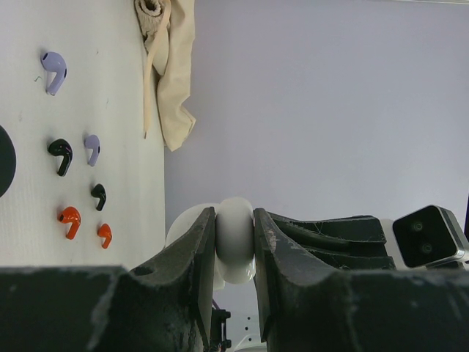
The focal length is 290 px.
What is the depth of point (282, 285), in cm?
6.6
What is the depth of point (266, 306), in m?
0.098
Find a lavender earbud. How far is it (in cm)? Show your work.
Position in the image: (53, 61)
Endpoints: (51, 52), (58, 89)
Apparent size = √((58 − 51)² + (89 − 52)²) = 38 px
Physical size ≈ 2.8 cm
Distance = focal length × physical size / apparent size = 290 × 2.8 / 38 = 21.4 cm
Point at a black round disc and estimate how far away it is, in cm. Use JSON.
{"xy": [7, 149], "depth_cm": 15.7}
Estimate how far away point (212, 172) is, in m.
0.790
